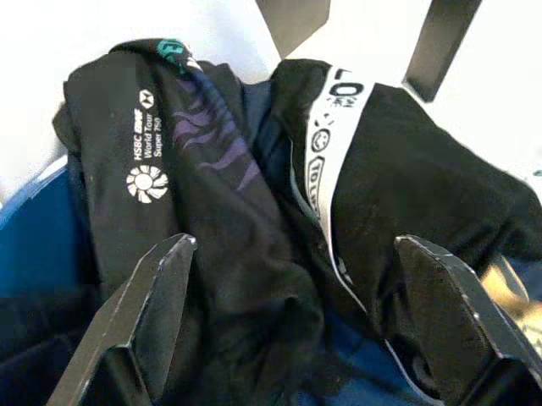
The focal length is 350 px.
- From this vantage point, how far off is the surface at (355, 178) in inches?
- 7 inches, roughly.
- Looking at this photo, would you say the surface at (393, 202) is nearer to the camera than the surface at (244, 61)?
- yes
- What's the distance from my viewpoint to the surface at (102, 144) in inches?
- The camera is 9 inches from the surface at (102, 144).
